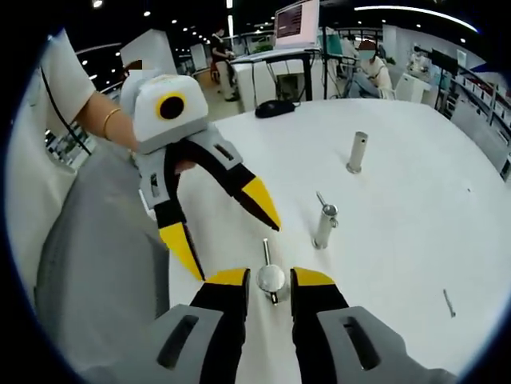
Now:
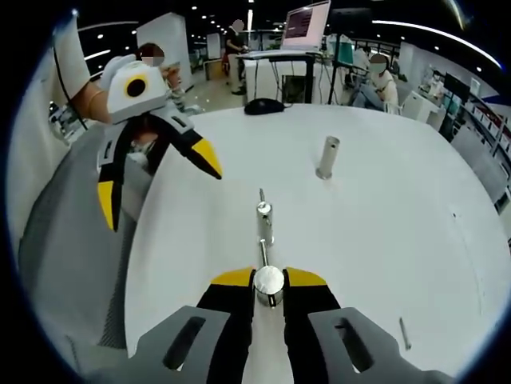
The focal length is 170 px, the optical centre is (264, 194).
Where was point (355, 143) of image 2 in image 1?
[371, 134]
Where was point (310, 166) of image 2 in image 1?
[338, 162]
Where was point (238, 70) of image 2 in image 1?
[228, 77]
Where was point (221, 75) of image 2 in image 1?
[212, 84]
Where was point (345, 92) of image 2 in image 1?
[338, 83]
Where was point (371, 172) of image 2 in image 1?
[393, 160]
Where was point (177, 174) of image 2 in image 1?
[203, 187]
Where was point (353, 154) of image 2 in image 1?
[372, 145]
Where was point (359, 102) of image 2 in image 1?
[354, 91]
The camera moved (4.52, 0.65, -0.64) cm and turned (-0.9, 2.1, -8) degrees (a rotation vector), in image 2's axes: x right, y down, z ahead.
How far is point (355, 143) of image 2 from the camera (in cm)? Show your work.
Same point in image 1: (371, 134)
Lens distortion: too large to triangulate
Estimated depth ≈ 32.2 cm
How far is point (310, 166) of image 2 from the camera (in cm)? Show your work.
Same point in image 1: (338, 162)
Lens distortion: too large to triangulate
Estimated depth ≈ 26.8 cm
